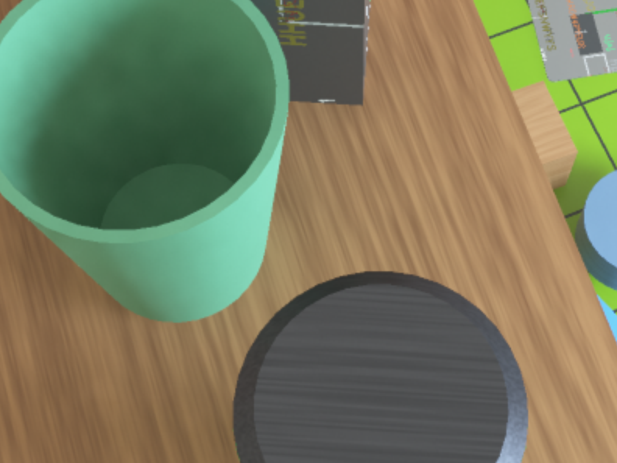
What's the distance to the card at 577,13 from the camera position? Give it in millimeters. 779 mm
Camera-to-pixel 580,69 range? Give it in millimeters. 765 mm
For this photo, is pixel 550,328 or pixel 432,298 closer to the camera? pixel 432,298
